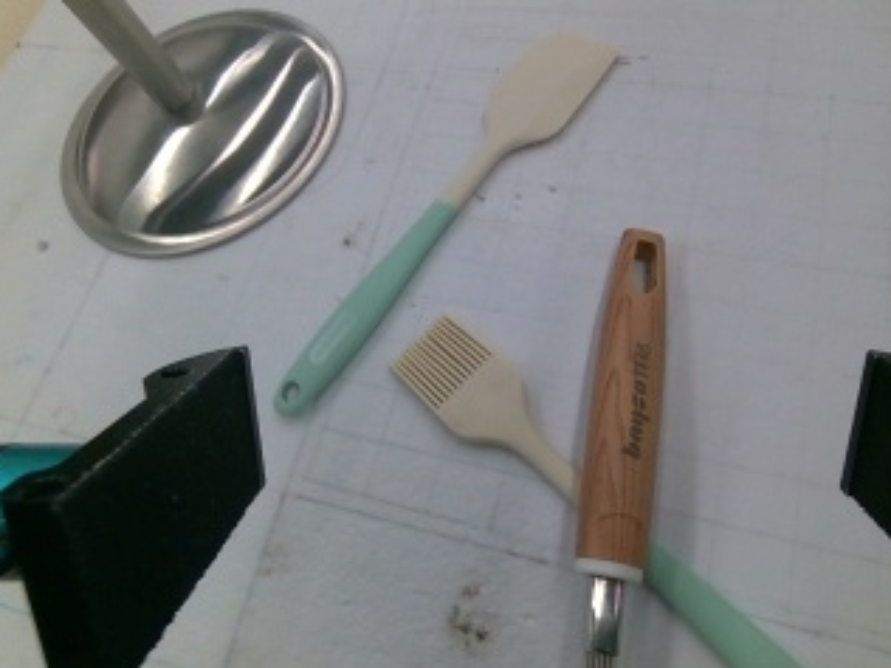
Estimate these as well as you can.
(1) In the real world, how wide is the wood-grain handle seen at (630, 359)?
a. 38 millimetres b. 22 millimetres
Solution: b.
